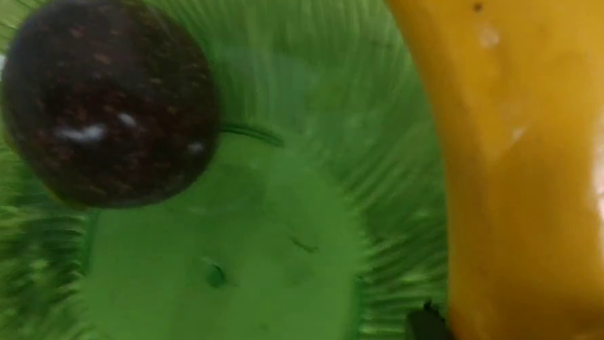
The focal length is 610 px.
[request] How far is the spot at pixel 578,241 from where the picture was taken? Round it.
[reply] around 8 cm
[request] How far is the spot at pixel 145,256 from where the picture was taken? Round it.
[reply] around 20 cm
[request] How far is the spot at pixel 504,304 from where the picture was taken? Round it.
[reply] around 8 cm
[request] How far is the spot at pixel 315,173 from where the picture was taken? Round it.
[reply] around 19 cm
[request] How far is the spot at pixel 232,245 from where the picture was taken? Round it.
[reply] around 20 cm
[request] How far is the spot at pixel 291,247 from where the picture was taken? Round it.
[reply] around 19 cm
